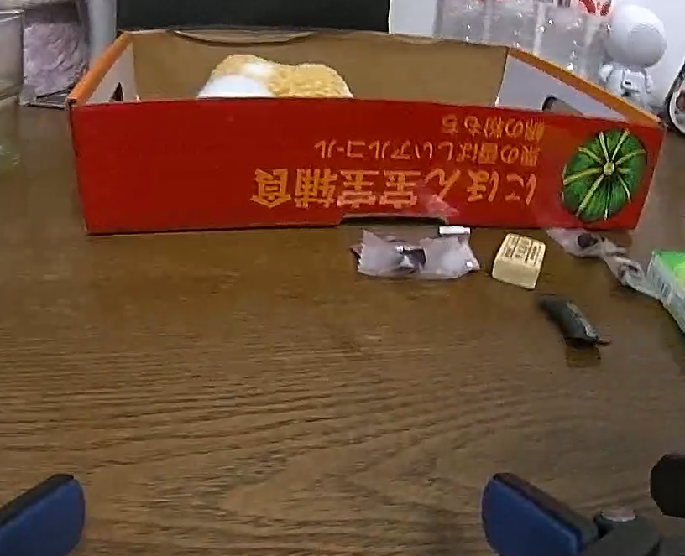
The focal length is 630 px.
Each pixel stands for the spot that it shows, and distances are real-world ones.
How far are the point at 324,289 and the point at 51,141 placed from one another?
28.3 cm

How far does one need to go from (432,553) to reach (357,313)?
0.120 m

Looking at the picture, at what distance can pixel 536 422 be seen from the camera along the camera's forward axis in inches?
8.52

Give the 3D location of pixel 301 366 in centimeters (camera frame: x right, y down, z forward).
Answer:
(-1.5, 3.3, 23.2)

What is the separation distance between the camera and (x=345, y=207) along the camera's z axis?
0.327 metres

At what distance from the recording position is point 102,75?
0.344 meters

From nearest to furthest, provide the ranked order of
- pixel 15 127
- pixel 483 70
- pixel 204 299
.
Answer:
pixel 204 299 → pixel 15 127 → pixel 483 70

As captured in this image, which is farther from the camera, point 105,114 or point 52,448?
point 105,114

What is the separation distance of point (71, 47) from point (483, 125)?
17.64 inches

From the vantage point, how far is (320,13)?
22.01 inches

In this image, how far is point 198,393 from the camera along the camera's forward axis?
21.4 centimetres

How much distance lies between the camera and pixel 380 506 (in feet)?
0.586

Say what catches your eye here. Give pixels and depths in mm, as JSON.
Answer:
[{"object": "black candy bar", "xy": [571, 318], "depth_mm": 268}, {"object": "yellow-white plush toy", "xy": [277, 77], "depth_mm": 413}, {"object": "red cardboard box", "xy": [365, 174], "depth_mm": 317}, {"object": "cream block", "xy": [520, 259], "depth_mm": 299}]

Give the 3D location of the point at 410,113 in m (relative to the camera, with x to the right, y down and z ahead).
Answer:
(0.034, -0.081, 0.303)

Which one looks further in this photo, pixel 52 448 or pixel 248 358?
pixel 248 358

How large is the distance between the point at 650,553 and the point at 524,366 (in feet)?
0.542

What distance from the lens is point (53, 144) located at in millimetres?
428

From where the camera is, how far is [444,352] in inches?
9.72
